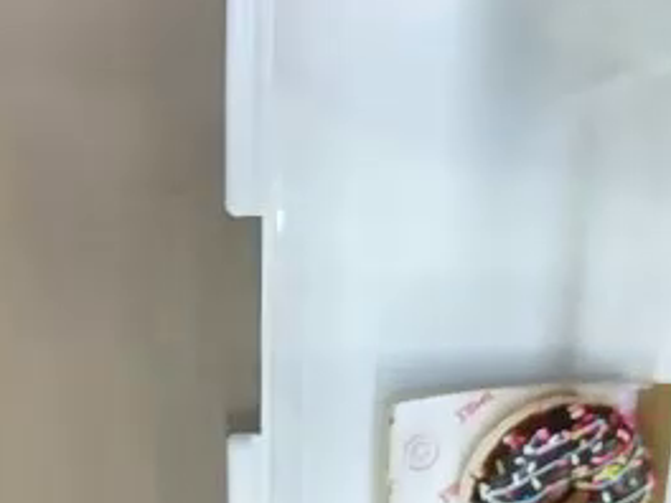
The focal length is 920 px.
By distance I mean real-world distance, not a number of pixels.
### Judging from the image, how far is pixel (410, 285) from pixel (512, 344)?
58mm

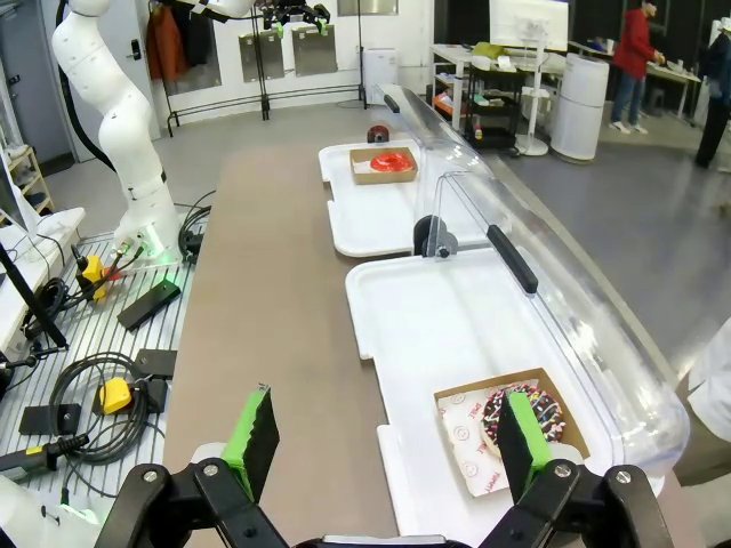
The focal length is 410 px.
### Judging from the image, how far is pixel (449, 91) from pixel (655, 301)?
2488mm

